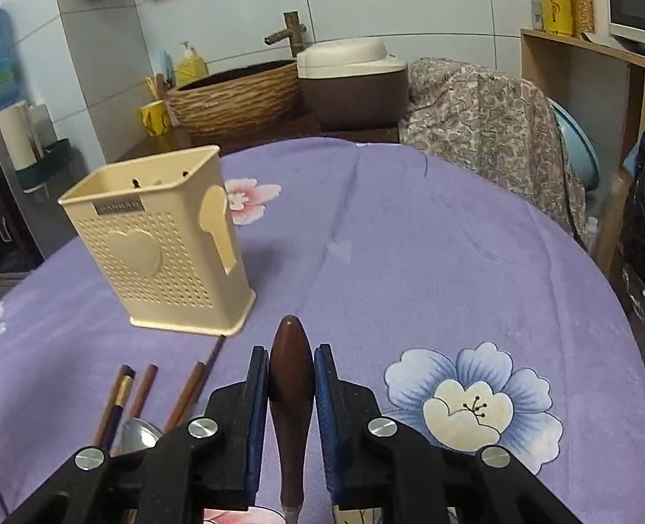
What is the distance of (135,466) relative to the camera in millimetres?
63

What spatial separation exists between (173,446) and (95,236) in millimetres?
279

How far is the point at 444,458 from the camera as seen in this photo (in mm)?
69

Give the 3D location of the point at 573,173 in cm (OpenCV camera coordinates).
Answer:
(65.0, -22.2, 77.9)

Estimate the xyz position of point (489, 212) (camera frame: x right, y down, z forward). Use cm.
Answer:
(20.6, -6.0, 42.2)

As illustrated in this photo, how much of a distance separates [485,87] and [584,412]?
67.6 cm

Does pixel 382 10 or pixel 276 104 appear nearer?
pixel 276 104

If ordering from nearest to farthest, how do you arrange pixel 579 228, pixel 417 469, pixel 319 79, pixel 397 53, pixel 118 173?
pixel 417 469, pixel 118 173, pixel 319 79, pixel 579 228, pixel 397 53

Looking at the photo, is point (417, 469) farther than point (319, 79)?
No

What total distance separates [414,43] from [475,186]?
2.663 ft

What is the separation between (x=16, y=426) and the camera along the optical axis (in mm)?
245

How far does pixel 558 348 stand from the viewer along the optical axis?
10.13 inches

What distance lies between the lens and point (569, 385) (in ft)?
0.753

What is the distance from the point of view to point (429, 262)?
36.8 centimetres

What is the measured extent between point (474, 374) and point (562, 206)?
0.748 meters

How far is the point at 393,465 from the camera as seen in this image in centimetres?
6.6

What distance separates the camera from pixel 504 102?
0.684 m

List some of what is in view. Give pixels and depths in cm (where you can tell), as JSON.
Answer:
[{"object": "holder", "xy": [163, 258], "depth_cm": 28.2}, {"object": "metal spoon", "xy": [135, 437]}, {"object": "purple tablecloth", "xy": [411, 258], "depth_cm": 37.8}]
